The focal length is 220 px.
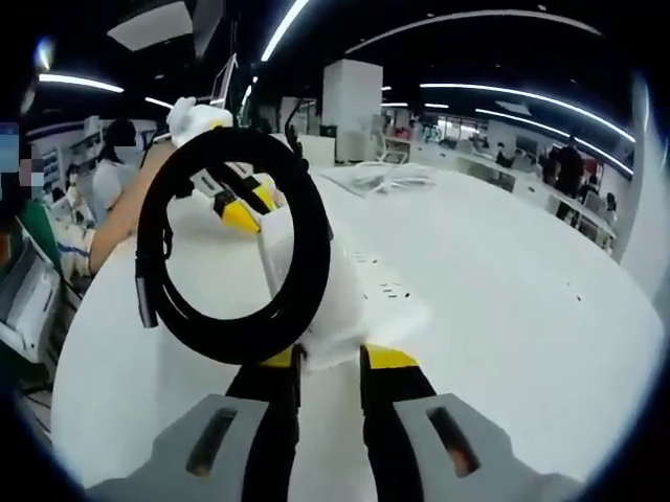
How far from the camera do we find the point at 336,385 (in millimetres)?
116

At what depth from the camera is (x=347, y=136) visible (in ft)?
13.582

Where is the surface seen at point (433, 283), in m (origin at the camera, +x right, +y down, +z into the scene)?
(0.098, 0.032, 0.199)

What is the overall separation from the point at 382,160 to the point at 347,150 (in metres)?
1.463

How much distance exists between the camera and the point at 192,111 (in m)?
0.186

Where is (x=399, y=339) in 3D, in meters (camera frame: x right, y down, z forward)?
(0.047, 0.063, 0.145)

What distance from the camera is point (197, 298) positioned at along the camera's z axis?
0.170 metres

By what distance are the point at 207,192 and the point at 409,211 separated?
310 mm

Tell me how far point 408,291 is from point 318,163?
6.878 feet

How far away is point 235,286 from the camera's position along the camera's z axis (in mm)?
189

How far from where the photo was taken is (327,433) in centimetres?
8.9

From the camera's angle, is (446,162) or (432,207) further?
(446,162)

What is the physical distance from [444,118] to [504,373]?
5.819m

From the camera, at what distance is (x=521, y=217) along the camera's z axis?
415mm

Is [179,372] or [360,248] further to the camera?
[360,248]

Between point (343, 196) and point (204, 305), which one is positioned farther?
point (343, 196)

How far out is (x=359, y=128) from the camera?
13.406 feet
